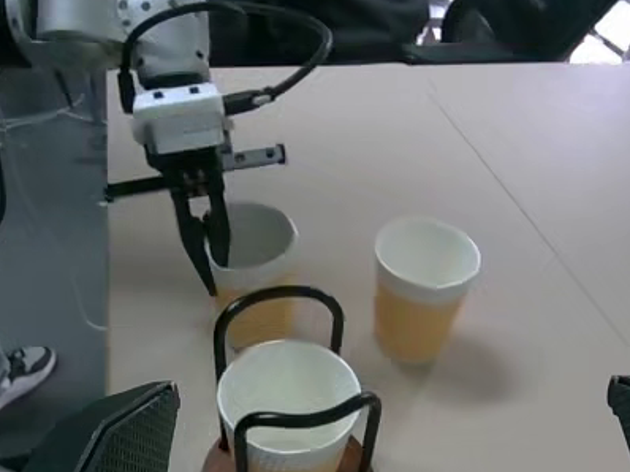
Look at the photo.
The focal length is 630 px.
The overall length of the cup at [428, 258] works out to ten centimetres.
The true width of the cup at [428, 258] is six centimetres.
